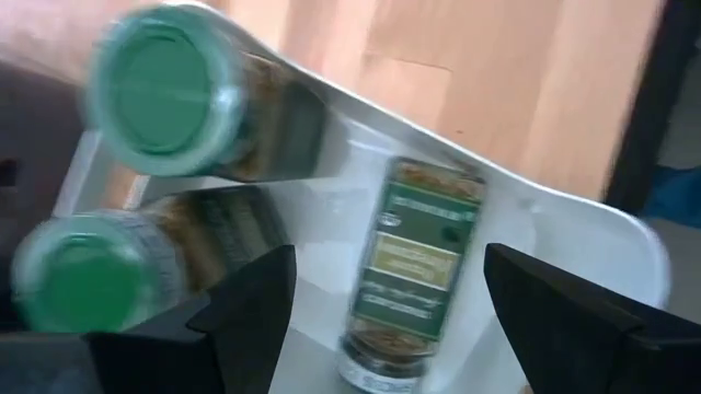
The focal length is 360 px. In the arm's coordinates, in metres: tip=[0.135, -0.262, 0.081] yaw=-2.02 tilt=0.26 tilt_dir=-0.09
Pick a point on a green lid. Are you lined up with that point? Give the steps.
Green lid: at (167, 93)
Spot straight below the gripper: (386, 233)
Gap right in the image ≈ -0.054 m
Gap up in the image ≈ 0.048 m
Image right, in the arm's axes = (cos(yaw), sin(yaw)) = (cos(-2.02), sin(-2.02)) = (-0.434, -0.901)
Image up, in the arm's axes = (-sin(yaw), cos(yaw)) = (0.901, -0.434)
Move = gap right × image right + gap up × image up = -0.054 × (-0.434, -0.901) + 0.048 × (0.901, -0.434) = (0.067, 0.028) m
Goal = tip + move = (0.135, -0.262) + (0.067, 0.028) = (0.202, -0.234) m
Distance to move = √(0.067² + 0.028²) = 0.073 m
Lined up (within 0.02 m)? 0.073 ≥ 0.02, so no
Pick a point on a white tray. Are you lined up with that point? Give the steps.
White tray: at (559, 226)
Spot straight below the gripper: (386, 233)
Gap right in the image ≈ 0.089 m
Gap up in the image ≈ -0.001 m
Image right, in the arm's axes = (cos(yaw), sin(yaw)) = (cos(-2.02), sin(-2.02)) = (-0.434, -0.901)
Image up, in the arm's axes = (-sin(yaw), cos(yaw)) = (0.901, -0.434)
Move = gap right × image right + gap up × image up = 0.089 × (-0.434, -0.901) + (-0.001) × (0.901, -0.434) = (-0.040, -0.080) m
Goal = tip + move = (0.135, -0.262) + (-0.040, -0.080) = (0.095, -0.342) m
Distance to move = √((-0.040)² + (-0.080)²) = 0.089 m
Lined up (within 0.02 m)? 0.089 ≥ 0.02, so no
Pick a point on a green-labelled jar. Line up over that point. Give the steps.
Green-labelled jar: at (200, 109)
Spot straight below the gripper: (386, 233)
Gap right in the image ≈ -0.045 m
Gap up in the image ≈ 0.044 m
Image right, in the arm's axes = (cos(yaw), sin(yaw)) = (cos(-2.02), sin(-2.02)) = (-0.434, -0.901)
Image up, in the arm's axes = (-sin(yaw), cos(yaw)) = (0.901, -0.434)
Move = gap right × image right + gap up × image up = -0.045 × (-0.434, -0.901) + 0.044 × (0.901, -0.434) = (0.059, 0.021) m
Goal = tip + move = (0.135, -0.262) + (0.059, 0.021) = (0.194, -0.241) m
Distance to move = √(0.059² + 0.021²) = 0.063 m
Lined up to begin with (within 0.02 m)? 0.063 ≥ 0.02, so no
